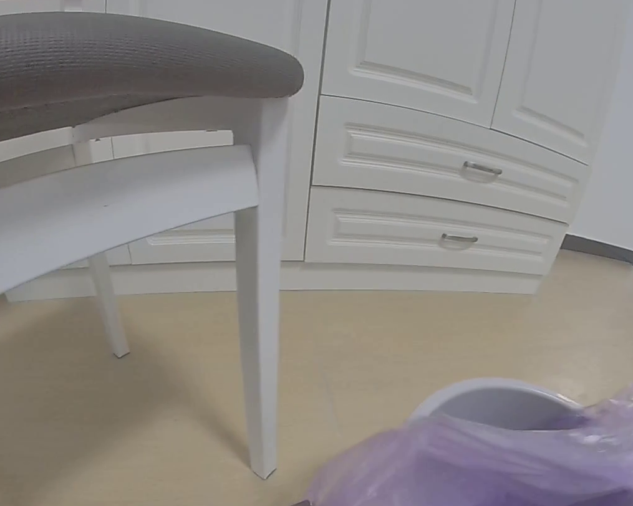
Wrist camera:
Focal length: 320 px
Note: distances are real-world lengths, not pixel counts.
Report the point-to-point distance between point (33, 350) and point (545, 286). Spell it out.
one hundred fifty-five centimetres
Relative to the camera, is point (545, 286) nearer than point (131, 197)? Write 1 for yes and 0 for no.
0
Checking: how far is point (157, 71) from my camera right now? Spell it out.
eleven centimetres
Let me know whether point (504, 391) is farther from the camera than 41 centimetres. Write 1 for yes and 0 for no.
0
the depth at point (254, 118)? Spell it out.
nineteen centimetres
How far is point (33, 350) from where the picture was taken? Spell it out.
fifty-one centimetres
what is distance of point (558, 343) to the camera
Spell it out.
seventy-two centimetres
